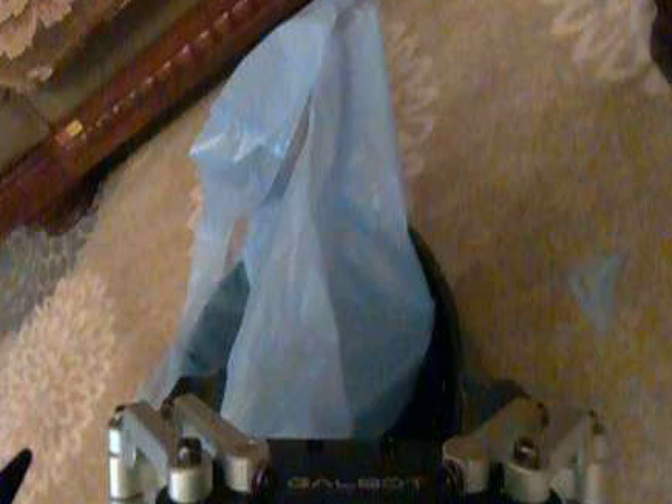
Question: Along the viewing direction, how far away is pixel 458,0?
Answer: It's 749mm away.

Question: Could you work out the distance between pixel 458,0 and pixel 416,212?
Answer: Roughly 277mm in a straight line.

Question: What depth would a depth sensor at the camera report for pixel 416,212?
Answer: About 646mm from the camera.

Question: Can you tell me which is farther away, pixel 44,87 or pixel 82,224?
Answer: Pixel 82,224 lies farther out.

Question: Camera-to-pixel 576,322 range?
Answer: About 514mm from the camera.

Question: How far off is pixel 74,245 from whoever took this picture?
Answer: Pixel 74,245 sits about 1006mm away.

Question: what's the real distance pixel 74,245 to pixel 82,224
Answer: Around 36mm.

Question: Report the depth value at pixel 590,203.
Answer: It's roughly 550mm from the lens.

